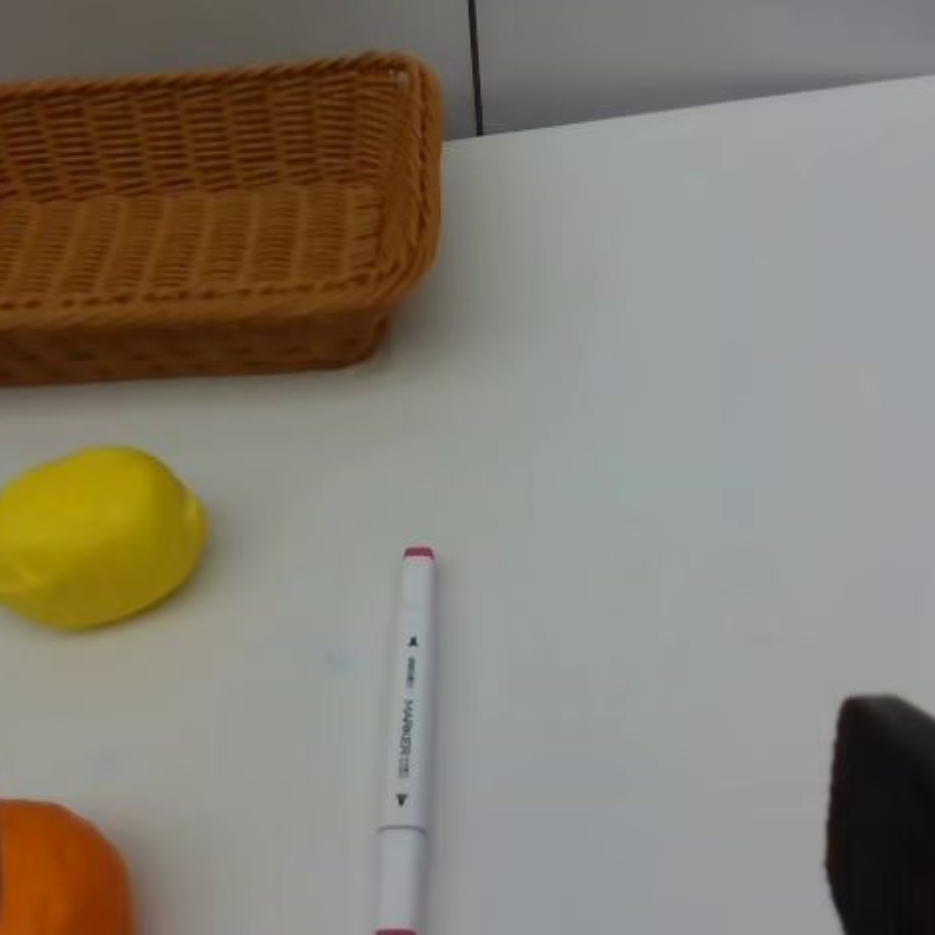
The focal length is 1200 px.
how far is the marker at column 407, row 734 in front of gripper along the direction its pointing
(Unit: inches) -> roughly 9.7 inches
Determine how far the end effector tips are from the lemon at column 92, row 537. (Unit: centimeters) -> roughly 33.2 centimeters
